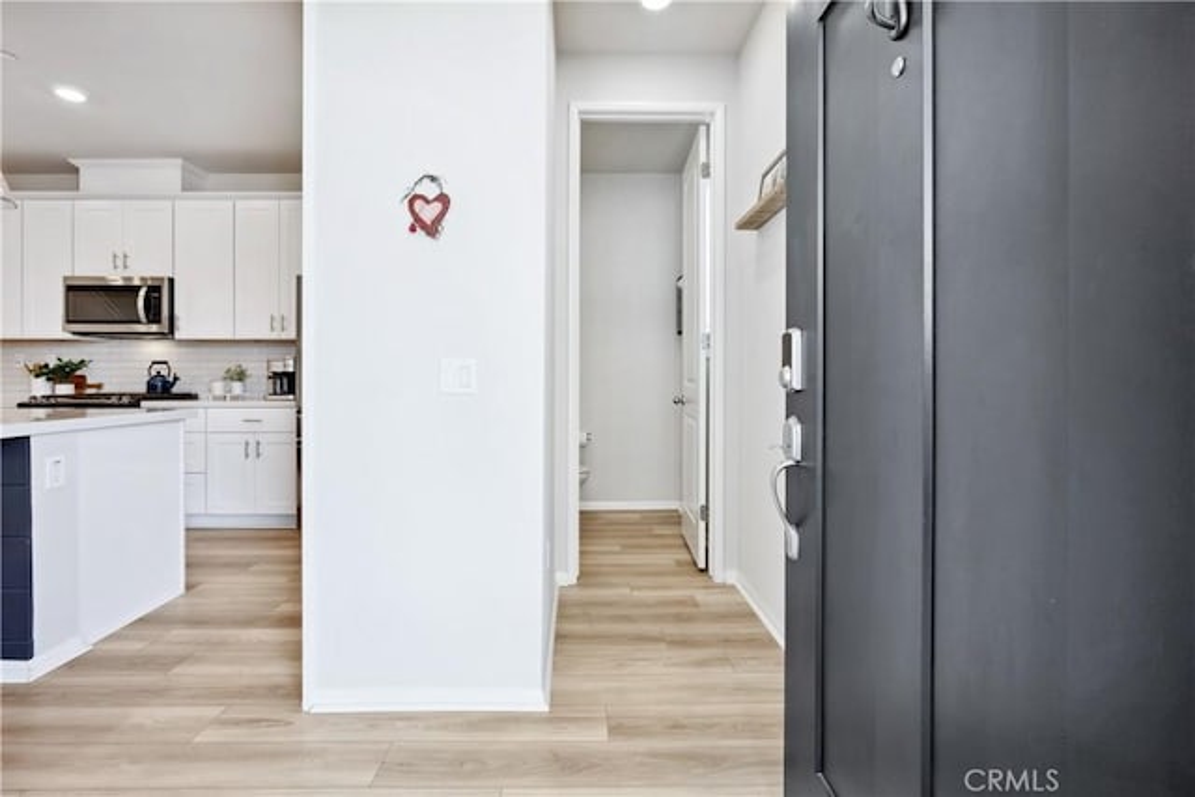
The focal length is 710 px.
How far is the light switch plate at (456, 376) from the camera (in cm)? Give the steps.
Edge pixels: (439, 376), (478, 376)
Physical span ≈ 12.4 cm
Span in pixels = 478 - 439 = 39 px
Depth = focal length * physical span / span in pixels = 710 * 12.4 / 39 = 225.7 cm
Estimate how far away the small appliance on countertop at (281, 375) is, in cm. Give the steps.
Edge pixels: (284, 357), (284, 399)
Physical span ≈ 30.9 cm
Span in pixels = 399 - 357 = 42 px
Depth = focal length * physical span / span in pixels = 710 * 30.9 / 42 = 522.4 cm
